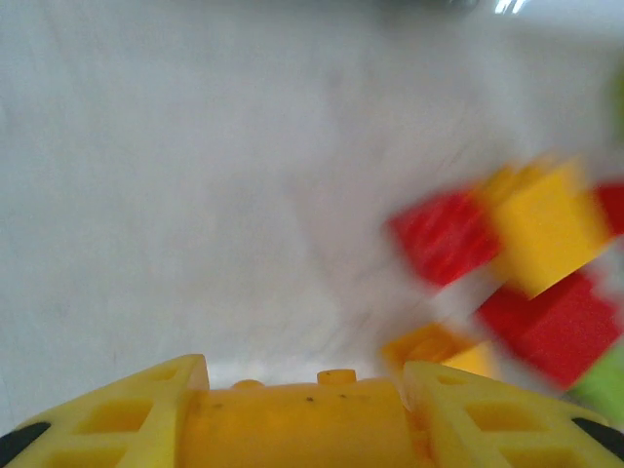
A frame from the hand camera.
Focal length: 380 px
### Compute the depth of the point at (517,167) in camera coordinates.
About 5.9 in

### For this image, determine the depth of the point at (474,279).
About 6.7 in

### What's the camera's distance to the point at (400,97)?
About 6.2 in

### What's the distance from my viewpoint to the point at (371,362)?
About 6.6 in

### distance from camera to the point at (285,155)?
About 6.0 in

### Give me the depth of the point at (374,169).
About 6.3 in

